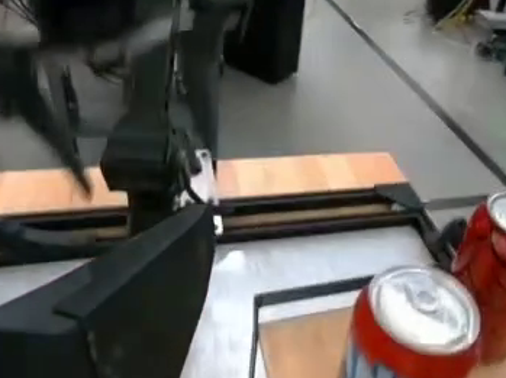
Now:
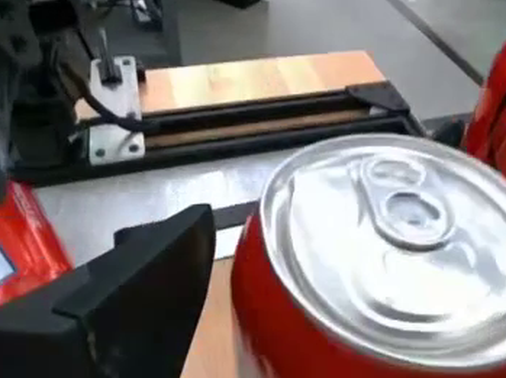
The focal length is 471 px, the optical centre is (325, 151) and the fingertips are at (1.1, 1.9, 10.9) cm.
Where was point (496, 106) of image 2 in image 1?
[471, 247]
